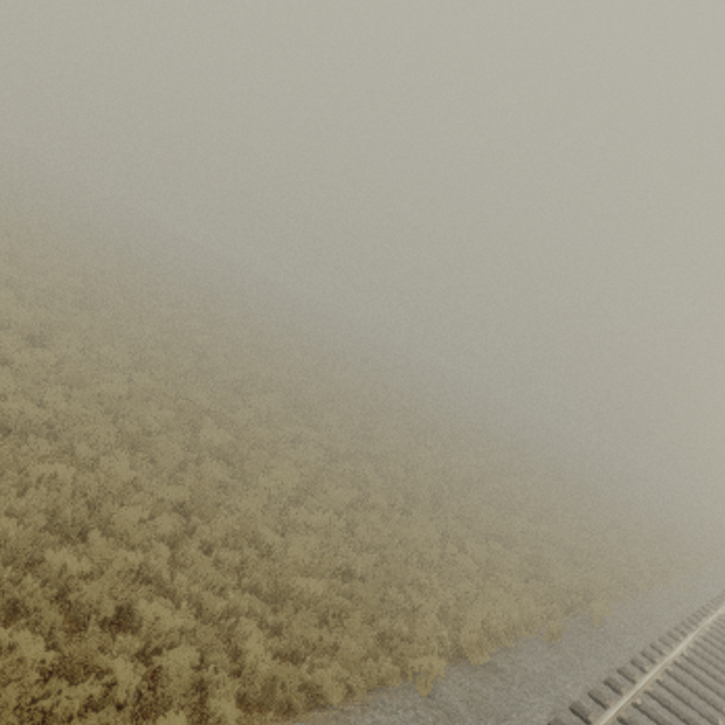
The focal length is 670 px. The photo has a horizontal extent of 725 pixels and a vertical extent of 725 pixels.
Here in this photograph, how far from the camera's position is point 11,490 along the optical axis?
9150 millimetres

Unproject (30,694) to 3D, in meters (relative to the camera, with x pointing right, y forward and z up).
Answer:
(-3.03, 5.73, -3.04)

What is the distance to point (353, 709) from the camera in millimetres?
8071

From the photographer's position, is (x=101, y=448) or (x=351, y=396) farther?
(x=351, y=396)

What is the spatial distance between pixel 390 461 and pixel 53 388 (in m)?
11.0

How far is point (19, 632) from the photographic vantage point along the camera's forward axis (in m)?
6.57

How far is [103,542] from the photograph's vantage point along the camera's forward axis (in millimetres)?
8574

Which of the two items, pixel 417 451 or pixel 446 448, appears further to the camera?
pixel 446 448

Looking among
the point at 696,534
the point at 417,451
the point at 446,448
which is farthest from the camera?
the point at 696,534

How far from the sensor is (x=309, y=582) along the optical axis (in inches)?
403

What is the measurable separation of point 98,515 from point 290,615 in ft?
10.5

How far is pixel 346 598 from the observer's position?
11.7 m

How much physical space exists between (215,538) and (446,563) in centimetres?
720

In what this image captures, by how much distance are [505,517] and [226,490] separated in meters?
11.8

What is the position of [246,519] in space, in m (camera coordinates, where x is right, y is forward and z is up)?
(-2.07, 11.52, -2.82)

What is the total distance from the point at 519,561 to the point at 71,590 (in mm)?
13818

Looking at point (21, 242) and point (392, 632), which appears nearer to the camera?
point (392, 632)

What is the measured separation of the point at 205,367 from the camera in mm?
20472

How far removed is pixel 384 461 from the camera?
70.2 ft

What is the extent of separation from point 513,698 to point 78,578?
681cm

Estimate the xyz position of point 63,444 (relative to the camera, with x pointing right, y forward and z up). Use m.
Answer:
(-5.29, 11.44, -1.49)

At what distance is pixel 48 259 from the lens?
24832 millimetres

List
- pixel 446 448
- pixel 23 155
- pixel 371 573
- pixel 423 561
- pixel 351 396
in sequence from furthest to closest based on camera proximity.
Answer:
pixel 23 155, pixel 351 396, pixel 446 448, pixel 423 561, pixel 371 573
